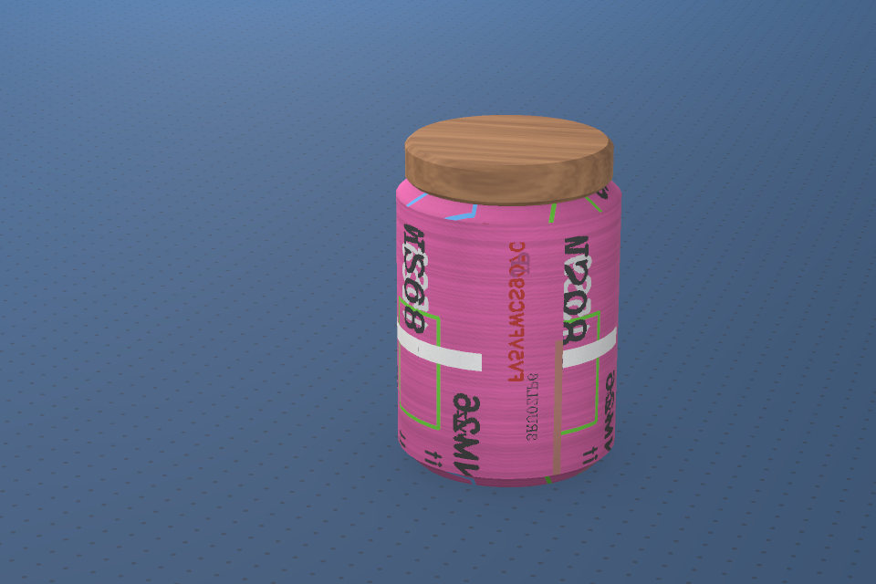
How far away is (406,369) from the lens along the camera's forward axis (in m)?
0.785

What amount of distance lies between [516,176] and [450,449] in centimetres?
10.6

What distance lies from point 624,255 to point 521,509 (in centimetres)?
30.4

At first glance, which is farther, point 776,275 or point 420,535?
point 776,275

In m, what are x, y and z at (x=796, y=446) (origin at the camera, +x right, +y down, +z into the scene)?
(0.137, 0.059, 0.816)

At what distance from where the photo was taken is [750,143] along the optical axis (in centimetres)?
124.6

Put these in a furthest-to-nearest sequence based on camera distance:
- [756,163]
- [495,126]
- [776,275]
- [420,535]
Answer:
[756,163]
[776,275]
[495,126]
[420,535]

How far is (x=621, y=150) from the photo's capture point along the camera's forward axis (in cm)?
123.2

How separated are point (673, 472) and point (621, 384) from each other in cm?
9.1

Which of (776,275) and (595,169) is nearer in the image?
(595,169)

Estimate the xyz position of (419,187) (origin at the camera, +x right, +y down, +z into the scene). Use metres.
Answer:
(-0.007, -0.037, 0.760)

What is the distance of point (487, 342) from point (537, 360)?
1.9 cm

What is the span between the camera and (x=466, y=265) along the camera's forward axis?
29.52 inches

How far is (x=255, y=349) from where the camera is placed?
91.8 cm

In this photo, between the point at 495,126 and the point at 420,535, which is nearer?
the point at 420,535

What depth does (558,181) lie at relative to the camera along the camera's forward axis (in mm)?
744

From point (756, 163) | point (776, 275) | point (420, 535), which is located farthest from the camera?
point (756, 163)

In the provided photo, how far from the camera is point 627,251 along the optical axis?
1050 mm

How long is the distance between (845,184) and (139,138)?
1.349 ft

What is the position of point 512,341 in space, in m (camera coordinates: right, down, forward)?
(0.026, 0.018, 0.756)

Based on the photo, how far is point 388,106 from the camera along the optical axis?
4.373 ft

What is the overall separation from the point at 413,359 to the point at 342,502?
0.191 ft

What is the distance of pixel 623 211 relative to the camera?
111.5 cm
